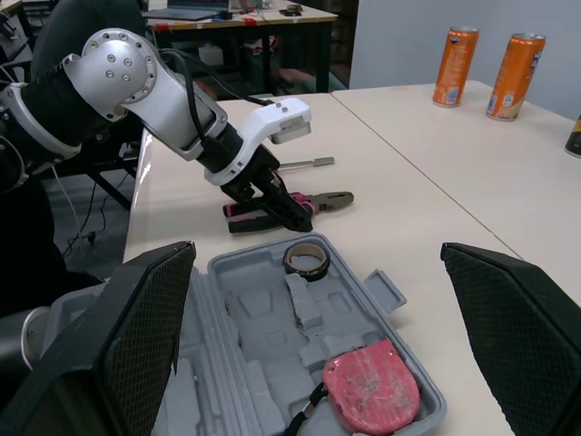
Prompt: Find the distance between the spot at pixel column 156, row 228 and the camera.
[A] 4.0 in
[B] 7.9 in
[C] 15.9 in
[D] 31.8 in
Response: C

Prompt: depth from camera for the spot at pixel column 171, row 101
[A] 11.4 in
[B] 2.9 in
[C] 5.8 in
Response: A

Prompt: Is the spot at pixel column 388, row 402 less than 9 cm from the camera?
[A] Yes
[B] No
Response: B

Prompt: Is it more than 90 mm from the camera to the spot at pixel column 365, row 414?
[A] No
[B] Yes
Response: B

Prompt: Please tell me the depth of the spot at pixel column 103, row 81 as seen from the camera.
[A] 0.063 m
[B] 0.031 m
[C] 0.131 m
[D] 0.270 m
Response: D

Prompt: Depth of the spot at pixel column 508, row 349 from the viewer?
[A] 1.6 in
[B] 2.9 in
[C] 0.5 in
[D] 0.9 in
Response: B

